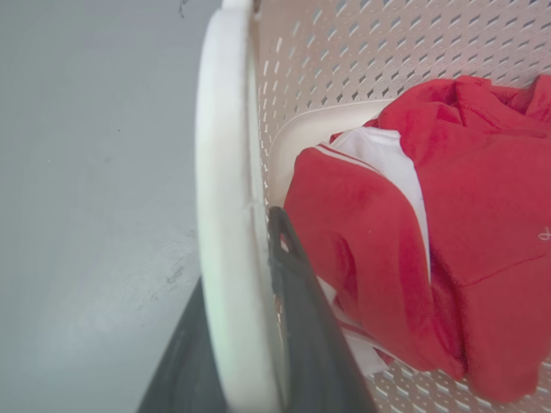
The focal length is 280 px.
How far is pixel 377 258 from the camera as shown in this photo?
173 mm

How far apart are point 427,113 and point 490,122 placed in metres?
0.05

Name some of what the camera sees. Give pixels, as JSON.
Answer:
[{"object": "handle", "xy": [225, 171]}, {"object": "garment", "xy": [503, 229]}]

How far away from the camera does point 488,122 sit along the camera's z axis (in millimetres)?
231

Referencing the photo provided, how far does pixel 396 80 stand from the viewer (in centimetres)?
24.6

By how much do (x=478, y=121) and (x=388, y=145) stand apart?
0.09 meters

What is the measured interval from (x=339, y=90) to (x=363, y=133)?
4.6cm

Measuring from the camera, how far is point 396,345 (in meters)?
0.17

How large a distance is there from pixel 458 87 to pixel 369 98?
0.07 metres

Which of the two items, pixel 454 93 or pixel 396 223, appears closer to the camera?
pixel 396 223

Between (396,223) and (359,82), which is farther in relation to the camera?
(359,82)

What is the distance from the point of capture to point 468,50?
0.21m

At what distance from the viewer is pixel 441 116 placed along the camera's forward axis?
23.5 cm

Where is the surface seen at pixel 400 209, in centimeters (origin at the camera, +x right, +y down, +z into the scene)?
(7.5, 0.2, 17.2)

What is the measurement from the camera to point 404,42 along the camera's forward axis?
0.21m

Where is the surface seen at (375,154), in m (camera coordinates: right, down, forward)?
(0.074, -0.039, 0.212)

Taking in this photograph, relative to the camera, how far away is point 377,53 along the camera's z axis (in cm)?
21.4
